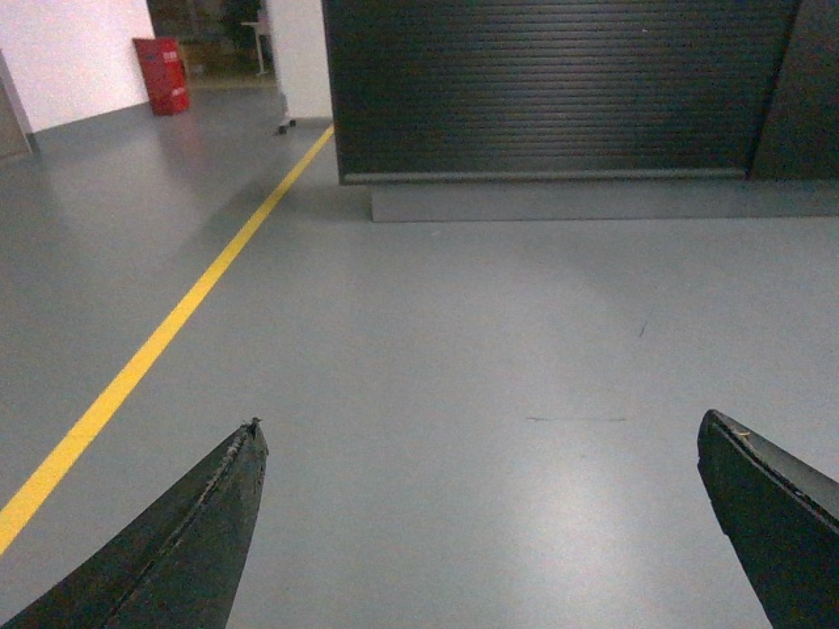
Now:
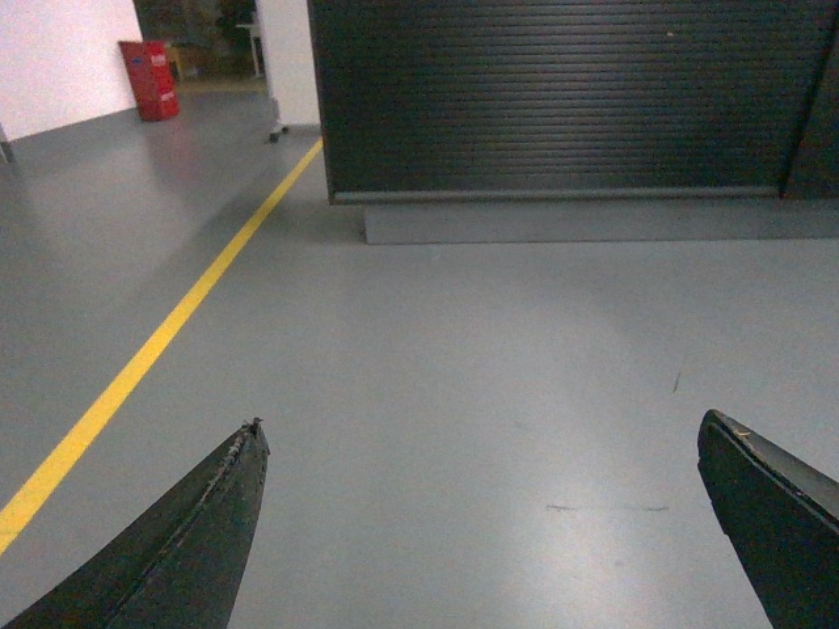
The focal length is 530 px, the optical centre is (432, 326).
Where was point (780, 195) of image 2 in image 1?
[746, 177]
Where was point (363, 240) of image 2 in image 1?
[370, 219]
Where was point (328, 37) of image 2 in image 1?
[341, 33]
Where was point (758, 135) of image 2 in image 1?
[727, 122]
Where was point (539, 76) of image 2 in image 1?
[529, 68]
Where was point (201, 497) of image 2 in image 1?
on the gripper
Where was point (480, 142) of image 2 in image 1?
[477, 128]
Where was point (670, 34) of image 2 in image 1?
[646, 31]
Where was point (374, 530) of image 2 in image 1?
[384, 438]
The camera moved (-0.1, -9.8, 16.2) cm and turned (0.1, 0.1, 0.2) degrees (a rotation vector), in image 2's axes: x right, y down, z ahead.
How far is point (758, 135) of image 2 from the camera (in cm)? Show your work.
Match in image 1: (727, 122)
Lens distortion: small
With the camera's turn undone = (727, 122) rotated by (-0.1, -0.1, -0.2) degrees = (725, 122)
Disparity in x = 725 - 758 = -33 px
Pixels from centre = 725 - 432 = 293 px
Depth = (focal length · move right - pixels from centre · move ahead) / disparity = (530 · (-0.1) - 293 · 16.2) / (-33) = (-53 - 4746.6) / (-33) = -4799.6 / (-33) = 145.4 cm
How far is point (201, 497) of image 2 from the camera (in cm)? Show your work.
Match in image 1: it moves with the camera, so can't triangulate
Estimated depth ≈ 7.8 cm
